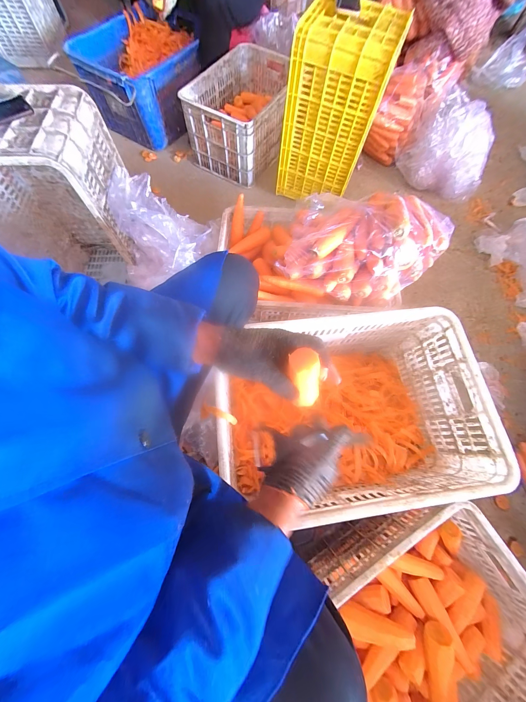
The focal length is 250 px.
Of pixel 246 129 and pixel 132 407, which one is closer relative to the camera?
pixel 132 407

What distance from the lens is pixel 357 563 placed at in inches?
21.63

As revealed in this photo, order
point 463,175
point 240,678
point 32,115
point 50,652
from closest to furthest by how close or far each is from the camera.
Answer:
point 50,652
point 240,678
point 32,115
point 463,175

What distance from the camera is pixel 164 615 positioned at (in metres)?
0.234

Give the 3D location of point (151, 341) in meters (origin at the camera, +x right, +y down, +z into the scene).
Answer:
(-0.142, -0.013, 0.316)

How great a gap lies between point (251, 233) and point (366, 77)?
1.772ft

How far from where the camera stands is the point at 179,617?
0.764 feet

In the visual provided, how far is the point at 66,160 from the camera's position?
532 millimetres

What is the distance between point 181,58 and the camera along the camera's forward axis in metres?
1.058

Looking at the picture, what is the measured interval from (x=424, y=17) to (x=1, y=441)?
204.0cm

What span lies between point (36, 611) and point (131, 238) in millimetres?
844

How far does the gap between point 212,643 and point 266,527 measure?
10.3cm

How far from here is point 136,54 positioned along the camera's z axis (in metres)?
1.182

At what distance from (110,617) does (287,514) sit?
0.194 metres

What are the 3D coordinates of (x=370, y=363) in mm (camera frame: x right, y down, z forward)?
(368, 43, 852)

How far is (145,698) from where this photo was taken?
0.198 meters

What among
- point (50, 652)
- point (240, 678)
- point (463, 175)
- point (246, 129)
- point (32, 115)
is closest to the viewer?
point (50, 652)

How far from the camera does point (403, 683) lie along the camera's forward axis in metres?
0.522

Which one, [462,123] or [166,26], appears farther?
[166,26]

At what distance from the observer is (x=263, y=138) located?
3.573 feet

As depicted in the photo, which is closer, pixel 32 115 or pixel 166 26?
pixel 32 115

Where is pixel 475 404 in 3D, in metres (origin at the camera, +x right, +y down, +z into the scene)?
(0.497, 0.125, 0.583)

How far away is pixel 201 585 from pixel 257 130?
136.9 cm
